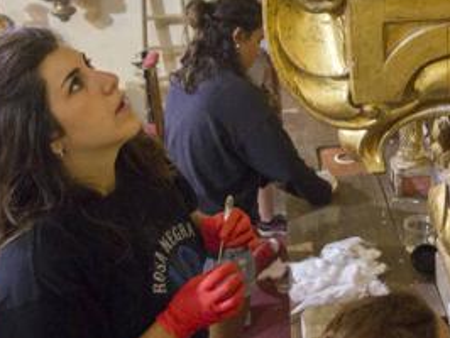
how much behind the gilded baroque ornament at pixel (425, 97) is the red rubber glove at pixel (203, 301)
(in metres) Leave out the unit.
0.36
Along the viewing direction, how far away is the woman with long dark hair at pixel (230, 152) in metres? Leave out the unit.
2.95
what is distance of the white cleaning cloth at pixel (337, 274) to the camera
(in metres) Leave out the unit.
2.37
What depth does the camera see the spot at pixel (61, 306) at in metres? Leave out the unit.
1.62
What's the range from the camera to the spot at pixel (88, 120) in metres? Leave out the unit.
1.70
distance from camera to the spot at pixel (80, 279) in metres? Leave out the unit.
1.67
What is the direct line distance between the woman with long dark hair at pixel (230, 152) and the red rubber glove at pixel (203, 301) in metres? Leave out the unit.
1.24
Determine whether the spot at pixel (0, 315) is located at a distance greater than 0.76m from the camera. Answer yes or no.
Yes
